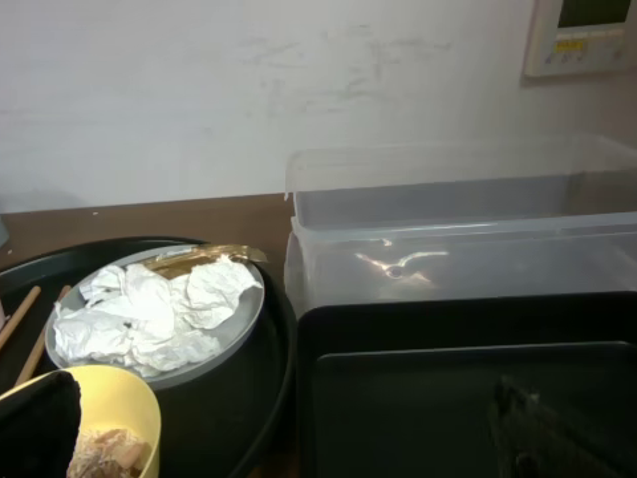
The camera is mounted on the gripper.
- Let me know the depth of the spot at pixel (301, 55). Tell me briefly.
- The depth of the spot at pixel (301, 55) is 539mm.
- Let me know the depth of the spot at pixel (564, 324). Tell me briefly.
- The depth of the spot at pixel (564, 324) is 339mm.
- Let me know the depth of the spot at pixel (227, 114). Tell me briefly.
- The depth of the spot at pixel (227, 114) is 567mm.
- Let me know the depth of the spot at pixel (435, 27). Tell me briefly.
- The depth of the spot at pixel (435, 27) is 538mm.
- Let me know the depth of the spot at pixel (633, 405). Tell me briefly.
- The depth of the spot at pixel (633, 405) is 296mm.
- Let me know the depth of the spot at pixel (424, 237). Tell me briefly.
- The depth of the spot at pixel (424, 237) is 302mm.
